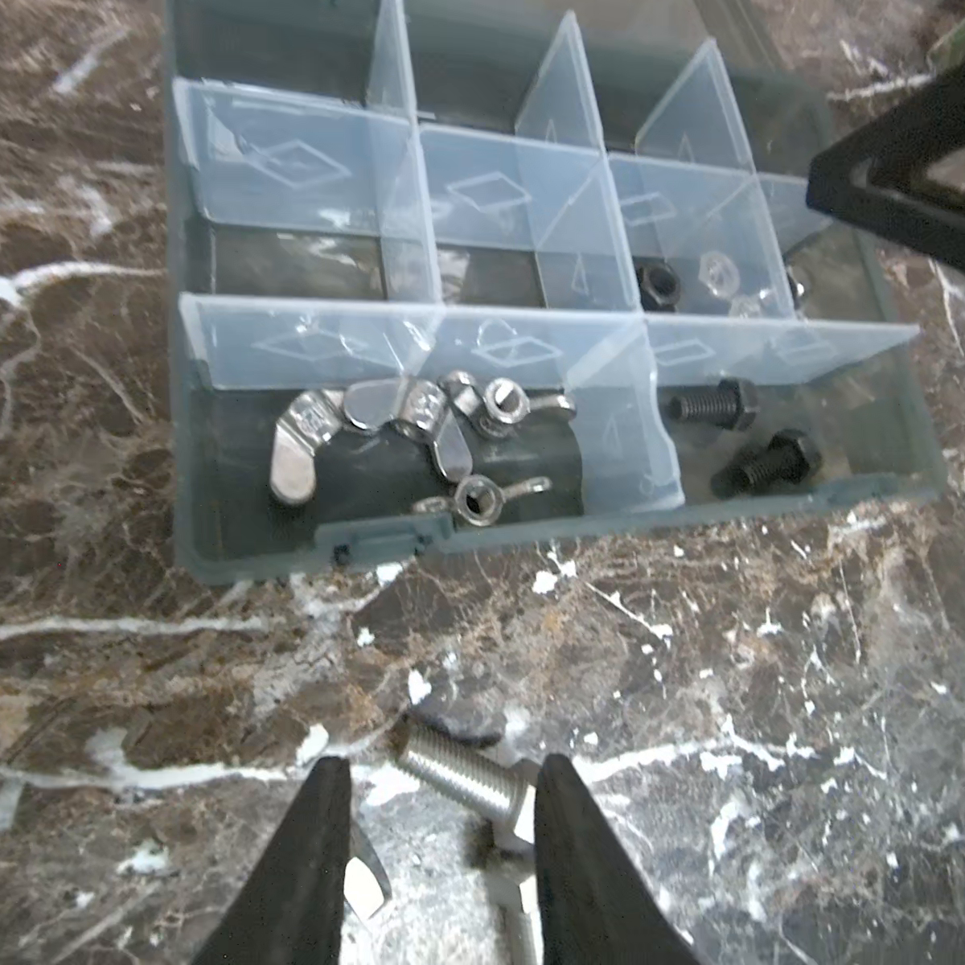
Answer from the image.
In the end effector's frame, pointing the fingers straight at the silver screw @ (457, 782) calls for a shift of 0.006 meters to the right and 0.073 meters down.
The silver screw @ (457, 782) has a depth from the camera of 0.176 meters.
